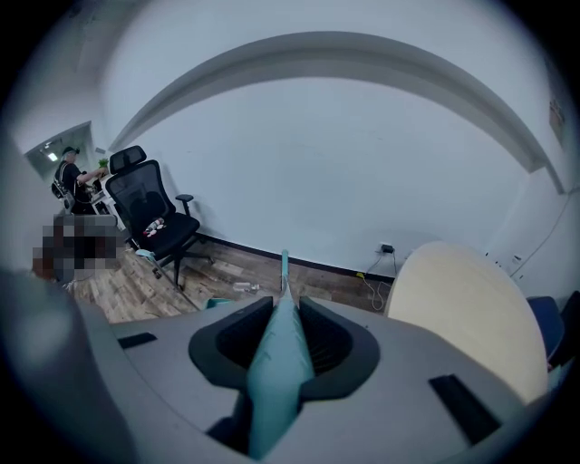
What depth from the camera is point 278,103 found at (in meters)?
0.543

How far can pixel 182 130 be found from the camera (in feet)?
2.493

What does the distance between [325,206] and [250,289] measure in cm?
86.2

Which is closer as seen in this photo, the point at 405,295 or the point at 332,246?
the point at 405,295

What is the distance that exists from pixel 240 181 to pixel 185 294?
41.82 inches

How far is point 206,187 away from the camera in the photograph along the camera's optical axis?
1.029 metres

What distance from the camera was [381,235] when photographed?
80.6 cm

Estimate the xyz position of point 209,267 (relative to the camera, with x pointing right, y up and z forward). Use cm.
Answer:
(-77.3, -36.5, 120.0)

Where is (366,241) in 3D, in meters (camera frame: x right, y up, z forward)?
(0.537, -0.077, 0.872)

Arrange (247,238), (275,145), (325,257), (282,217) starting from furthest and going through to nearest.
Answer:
(247,238)
(325,257)
(282,217)
(275,145)

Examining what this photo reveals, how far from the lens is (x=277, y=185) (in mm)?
834

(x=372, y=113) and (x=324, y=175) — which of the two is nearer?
(x=372, y=113)

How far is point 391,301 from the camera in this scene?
24.4 cm

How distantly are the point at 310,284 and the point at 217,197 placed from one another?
1062mm

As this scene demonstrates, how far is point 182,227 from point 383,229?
4.990 ft

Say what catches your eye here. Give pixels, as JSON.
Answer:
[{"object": "handle", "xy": [278, 362]}]

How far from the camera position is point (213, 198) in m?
1.085

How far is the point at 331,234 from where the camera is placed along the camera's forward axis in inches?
36.64
